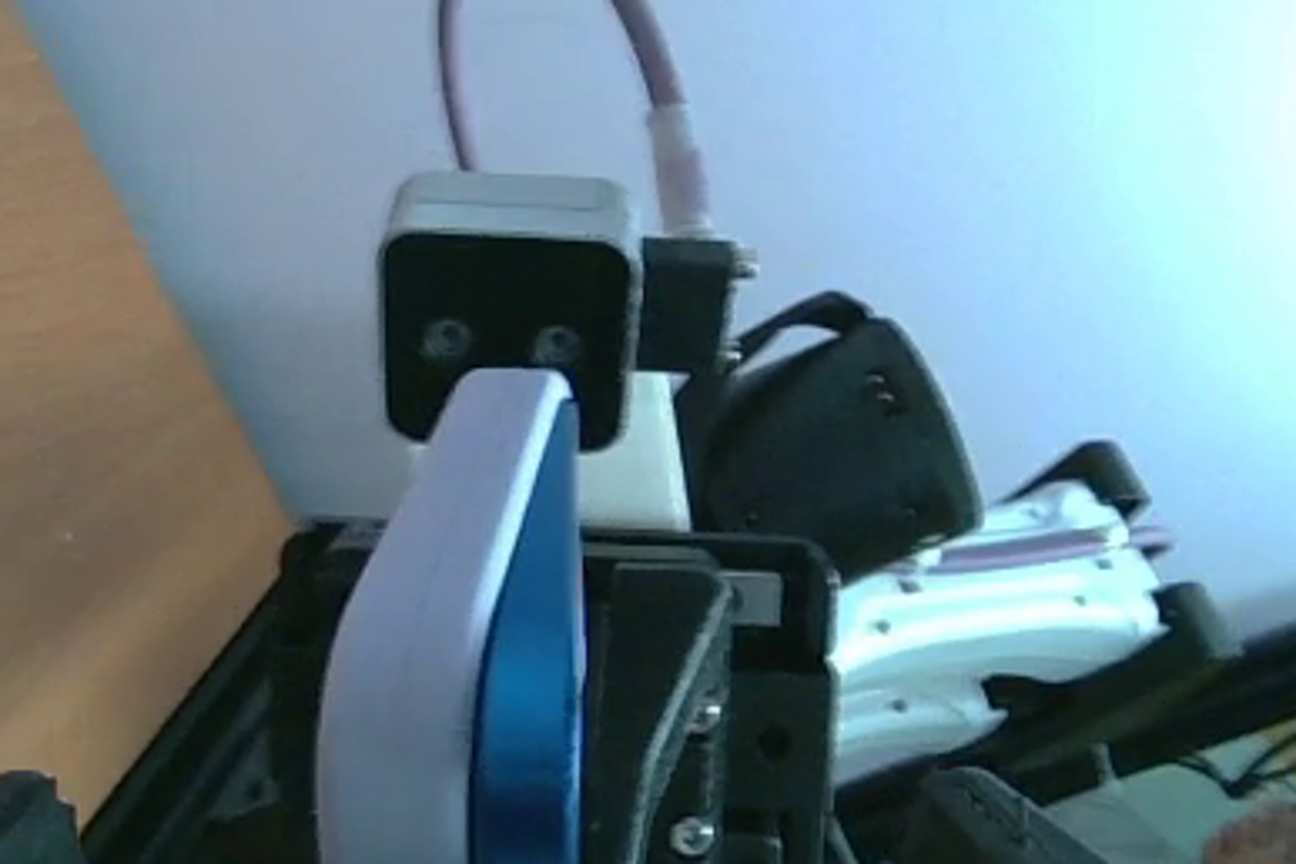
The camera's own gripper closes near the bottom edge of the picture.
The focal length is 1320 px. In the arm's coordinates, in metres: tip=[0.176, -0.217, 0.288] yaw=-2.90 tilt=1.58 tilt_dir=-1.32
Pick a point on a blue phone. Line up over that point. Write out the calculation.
Blue phone: at (524, 788)
Spot straight below the gripper: (489, 851)
Gap right in the picture ≈ -0.004 m
Gap up in the picture ≈ 0.001 m
Picture right, in the arm's axes = (cos(yaw), sin(yaw)) = (cos(-2.90), sin(-2.90)) = (-0.971, -0.239)
Picture up, in the arm's axes = (-sin(yaw), cos(yaw)) = (0.239, -0.971)
Move = gap right × picture right + gap up × picture up = -0.004 × (-0.971, -0.239) + 0.001 × (0.239, -0.971) = (0.004, 0.000) m
Goal = tip + move = (0.176, -0.217) + (0.004, 0.000) = (0.180, -0.217) m
Distance to move = √(0.004² + 0.000²) = 0.004 m
Already lined up (within 0.02 m)? 0.004 < 0.02, so yes
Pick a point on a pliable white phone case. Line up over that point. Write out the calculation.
Pliable white phone case: at (403, 671)
Spot straight below the gripper: (489, 851)
Gap right in the picture ≈ -0.014 m
Gap up in the picture ≈ 0.006 m
Picture right, in the arm's axes = (cos(yaw), sin(yaw)) = (cos(-2.90), sin(-2.90)) = (-0.971, -0.239)
Picture up, in the arm's axes = (-sin(yaw), cos(yaw)) = (0.239, -0.971)
Move = gap right × picture right + gap up × picture up = -0.014 × (-0.971, -0.239) + 0.006 × (0.239, -0.971) = (0.015, -0.002) m
Goal = tip + move = (0.176, -0.217) + (0.015, -0.002) = (0.191, -0.219) m
Distance to move = √(0.015² + (-0.002)²) = 0.015 m
Already lined up (within 0.02 m)? 0.015 < 0.02, so yes
